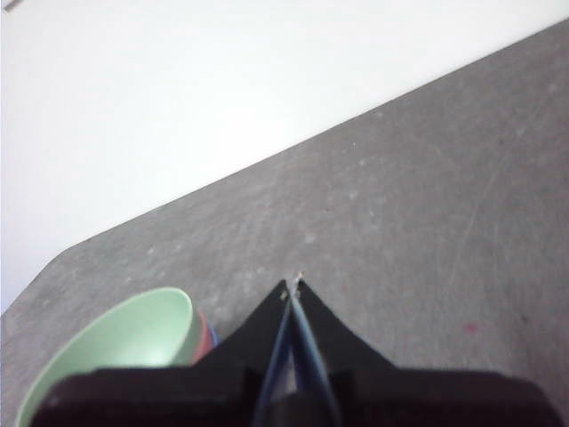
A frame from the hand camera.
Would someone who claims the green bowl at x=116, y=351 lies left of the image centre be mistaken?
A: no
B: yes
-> A
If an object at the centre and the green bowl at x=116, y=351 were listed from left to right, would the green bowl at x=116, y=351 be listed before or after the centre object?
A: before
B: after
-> A
